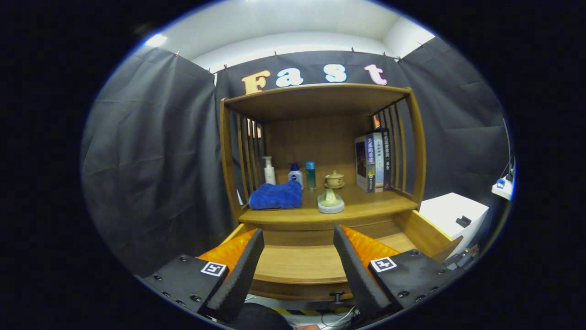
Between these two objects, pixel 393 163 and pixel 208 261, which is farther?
pixel 393 163

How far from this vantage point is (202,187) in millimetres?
950

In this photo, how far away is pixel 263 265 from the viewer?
1.004 feet

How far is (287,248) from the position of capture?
0.377 meters

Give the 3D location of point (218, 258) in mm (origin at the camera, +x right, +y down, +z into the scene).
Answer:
(-58, 74, 81)

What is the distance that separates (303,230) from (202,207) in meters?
0.844

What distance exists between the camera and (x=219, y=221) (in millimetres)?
1053

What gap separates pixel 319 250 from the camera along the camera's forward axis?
35.2 cm

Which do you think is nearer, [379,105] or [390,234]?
[390,234]

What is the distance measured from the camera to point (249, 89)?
3.736ft

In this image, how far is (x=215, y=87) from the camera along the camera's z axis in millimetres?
1179

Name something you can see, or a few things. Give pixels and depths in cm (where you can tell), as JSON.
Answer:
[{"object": "white box", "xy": [453, 219]}, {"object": "cabinet", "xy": [414, 137], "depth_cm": 32.4}, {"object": "white pump bottle", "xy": [269, 171], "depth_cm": 63.4}, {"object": "blue cloth", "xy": [276, 196], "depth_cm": 43.7}, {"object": "small lidded cup", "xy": [335, 179], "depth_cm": 61.4}, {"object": "drawer", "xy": [302, 263], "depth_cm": 30.6}]

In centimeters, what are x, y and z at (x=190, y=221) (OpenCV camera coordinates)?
(-71.0, 38.3, 75.9)

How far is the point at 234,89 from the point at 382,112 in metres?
1.321

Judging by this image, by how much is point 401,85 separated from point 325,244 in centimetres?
163.1

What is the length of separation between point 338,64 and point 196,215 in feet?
6.086

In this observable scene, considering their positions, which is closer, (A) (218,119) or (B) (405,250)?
(B) (405,250)

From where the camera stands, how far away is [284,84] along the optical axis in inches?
43.00
